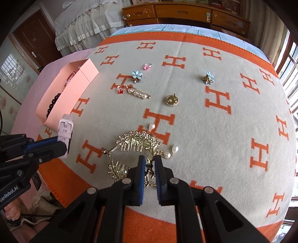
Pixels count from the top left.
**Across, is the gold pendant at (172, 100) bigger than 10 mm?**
yep

